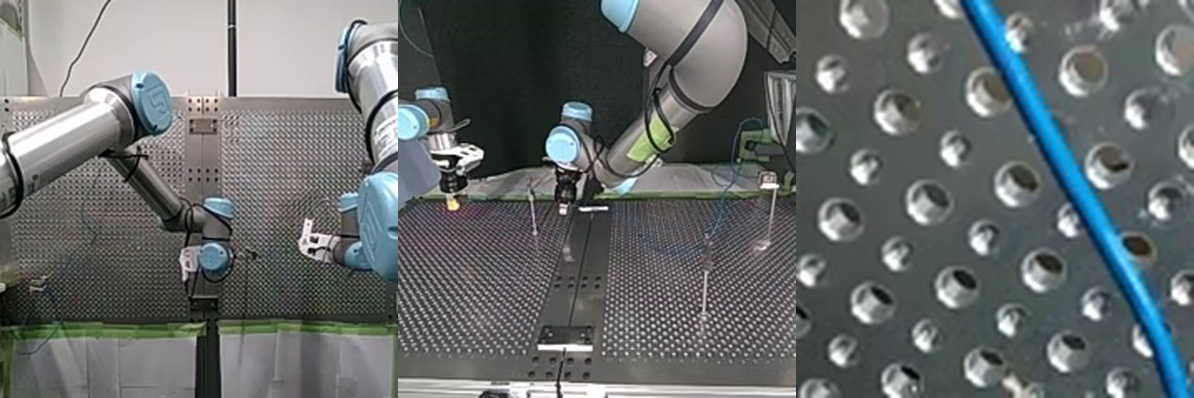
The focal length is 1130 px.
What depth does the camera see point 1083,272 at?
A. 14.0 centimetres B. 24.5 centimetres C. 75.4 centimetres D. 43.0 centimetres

B

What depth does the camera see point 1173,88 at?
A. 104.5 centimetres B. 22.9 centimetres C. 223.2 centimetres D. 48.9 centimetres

B

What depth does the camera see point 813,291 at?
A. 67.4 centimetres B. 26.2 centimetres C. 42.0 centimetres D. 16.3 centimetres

B

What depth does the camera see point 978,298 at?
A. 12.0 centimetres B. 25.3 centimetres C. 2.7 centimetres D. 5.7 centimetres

B

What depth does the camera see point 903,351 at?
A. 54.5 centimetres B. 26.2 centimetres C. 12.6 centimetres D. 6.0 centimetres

B

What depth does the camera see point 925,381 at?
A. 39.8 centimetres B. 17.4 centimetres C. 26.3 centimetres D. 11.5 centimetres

C

